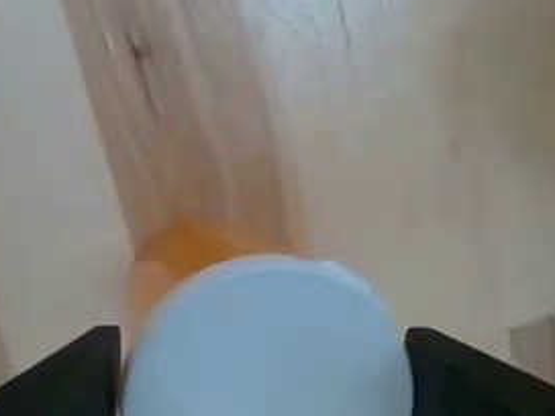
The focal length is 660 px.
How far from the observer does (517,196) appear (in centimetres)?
18.0

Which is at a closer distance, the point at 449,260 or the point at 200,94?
the point at 200,94

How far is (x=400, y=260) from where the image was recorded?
17.4 centimetres

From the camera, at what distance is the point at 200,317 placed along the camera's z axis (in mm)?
95

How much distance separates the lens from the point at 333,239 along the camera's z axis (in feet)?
0.554

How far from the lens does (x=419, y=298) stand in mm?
177

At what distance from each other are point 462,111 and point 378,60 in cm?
2.6

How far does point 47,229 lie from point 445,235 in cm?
10.0

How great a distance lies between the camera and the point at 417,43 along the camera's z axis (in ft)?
0.548

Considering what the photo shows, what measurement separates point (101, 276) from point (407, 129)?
0.273ft

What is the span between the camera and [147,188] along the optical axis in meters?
0.155

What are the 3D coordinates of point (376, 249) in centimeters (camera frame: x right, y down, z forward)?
(2.5, 1.1, 17.2)

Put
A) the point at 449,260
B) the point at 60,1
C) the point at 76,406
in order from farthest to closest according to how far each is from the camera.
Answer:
1. the point at 449,260
2. the point at 60,1
3. the point at 76,406

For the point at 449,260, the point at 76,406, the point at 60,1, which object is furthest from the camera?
the point at 449,260

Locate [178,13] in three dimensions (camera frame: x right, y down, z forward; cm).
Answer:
(-2.3, -4.4, 15.1)

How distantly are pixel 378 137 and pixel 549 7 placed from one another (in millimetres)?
54

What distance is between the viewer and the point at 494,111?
0.573ft

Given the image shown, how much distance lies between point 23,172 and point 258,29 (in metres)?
0.064

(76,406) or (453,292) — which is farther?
(453,292)

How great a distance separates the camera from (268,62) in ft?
0.519

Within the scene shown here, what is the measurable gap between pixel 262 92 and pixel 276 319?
0.076 m

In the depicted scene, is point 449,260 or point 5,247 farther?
point 449,260

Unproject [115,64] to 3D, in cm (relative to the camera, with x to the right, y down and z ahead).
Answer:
(-3.7, -3.3, 14.9)
